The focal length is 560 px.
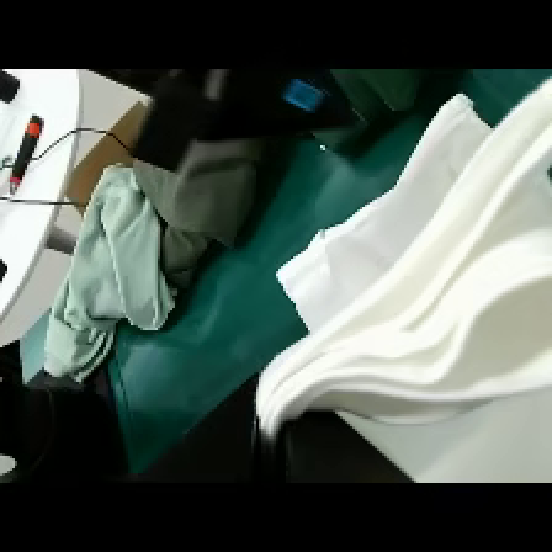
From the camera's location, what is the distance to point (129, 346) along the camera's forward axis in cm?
64.7

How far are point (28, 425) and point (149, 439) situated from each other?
0.123 meters

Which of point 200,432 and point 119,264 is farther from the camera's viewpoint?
point 119,264

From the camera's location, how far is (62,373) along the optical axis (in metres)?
0.686

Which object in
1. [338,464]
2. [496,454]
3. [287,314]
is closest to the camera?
[338,464]

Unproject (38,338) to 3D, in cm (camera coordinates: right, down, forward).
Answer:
(-27.9, 4.5, 78.2)

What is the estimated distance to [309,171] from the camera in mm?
532

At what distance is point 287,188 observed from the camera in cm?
54.5

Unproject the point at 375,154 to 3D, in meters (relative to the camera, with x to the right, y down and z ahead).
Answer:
(0.116, -0.131, 0.483)

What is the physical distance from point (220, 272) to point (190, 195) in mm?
83

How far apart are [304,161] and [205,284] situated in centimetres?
15.9

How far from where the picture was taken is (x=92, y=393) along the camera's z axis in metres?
0.659

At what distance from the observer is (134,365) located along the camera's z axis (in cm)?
63.2

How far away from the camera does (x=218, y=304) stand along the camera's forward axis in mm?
567

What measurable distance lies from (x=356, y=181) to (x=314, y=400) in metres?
0.395

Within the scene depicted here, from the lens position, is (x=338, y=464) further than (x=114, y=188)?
No

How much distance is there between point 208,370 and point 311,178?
20.8 cm

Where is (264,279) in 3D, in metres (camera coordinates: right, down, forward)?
(0.024, -0.025, 0.532)

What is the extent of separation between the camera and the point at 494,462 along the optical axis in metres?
0.357

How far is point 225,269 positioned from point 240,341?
0.082 meters

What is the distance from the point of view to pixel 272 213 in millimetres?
549

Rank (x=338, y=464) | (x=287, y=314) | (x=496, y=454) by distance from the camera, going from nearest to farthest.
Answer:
1. (x=338, y=464)
2. (x=496, y=454)
3. (x=287, y=314)

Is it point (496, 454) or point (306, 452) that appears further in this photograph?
point (496, 454)
